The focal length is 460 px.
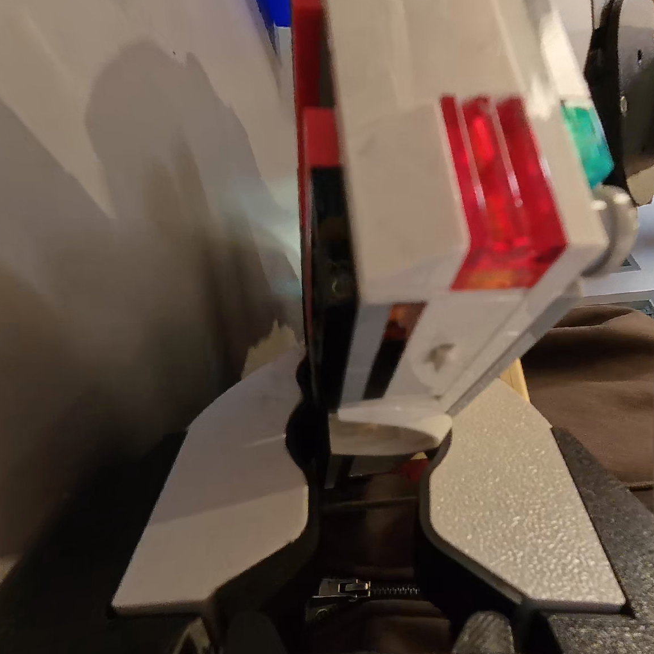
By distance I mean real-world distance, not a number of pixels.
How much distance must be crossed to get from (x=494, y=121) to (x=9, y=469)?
0.265 ft

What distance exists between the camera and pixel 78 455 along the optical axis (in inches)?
3.47

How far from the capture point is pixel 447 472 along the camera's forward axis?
0.257 ft

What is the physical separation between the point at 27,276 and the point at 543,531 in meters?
0.095

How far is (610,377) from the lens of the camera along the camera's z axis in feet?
0.997

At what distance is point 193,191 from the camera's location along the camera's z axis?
16.6 cm

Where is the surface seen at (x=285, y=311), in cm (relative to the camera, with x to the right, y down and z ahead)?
(-2.4, -0.7, 30.0)

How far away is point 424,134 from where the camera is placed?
41 millimetres

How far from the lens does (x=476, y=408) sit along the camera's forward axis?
95mm

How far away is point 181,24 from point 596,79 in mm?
145

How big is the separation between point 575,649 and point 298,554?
40mm

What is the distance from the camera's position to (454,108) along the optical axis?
1.64 inches

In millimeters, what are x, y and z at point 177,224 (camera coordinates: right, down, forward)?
(-44, -30, 150)

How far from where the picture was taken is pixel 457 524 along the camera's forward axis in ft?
0.223

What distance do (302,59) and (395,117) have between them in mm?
25

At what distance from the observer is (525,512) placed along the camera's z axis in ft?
0.226

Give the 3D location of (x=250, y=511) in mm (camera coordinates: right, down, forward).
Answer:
(-12, 31, 74)
